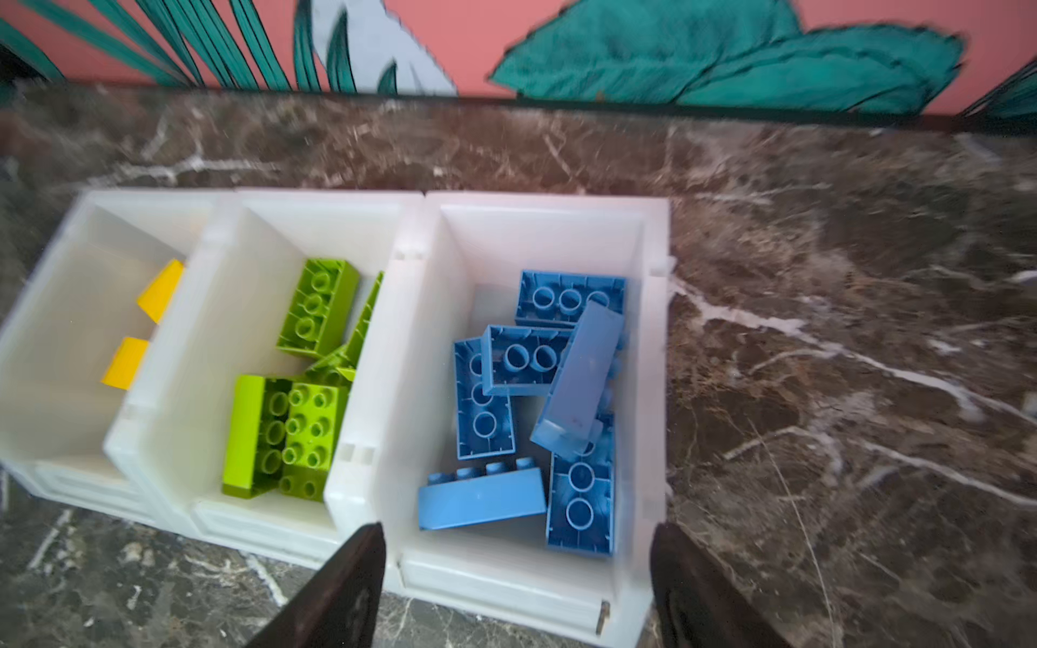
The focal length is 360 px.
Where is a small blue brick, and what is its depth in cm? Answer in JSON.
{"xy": [524, 352], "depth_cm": 19.2}
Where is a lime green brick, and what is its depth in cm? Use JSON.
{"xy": [322, 300], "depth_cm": 24.4}
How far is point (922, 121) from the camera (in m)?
0.257
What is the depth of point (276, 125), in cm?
35.1
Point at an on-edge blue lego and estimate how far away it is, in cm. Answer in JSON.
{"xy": [466, 498], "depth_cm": 17.8}
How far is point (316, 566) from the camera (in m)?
0.185
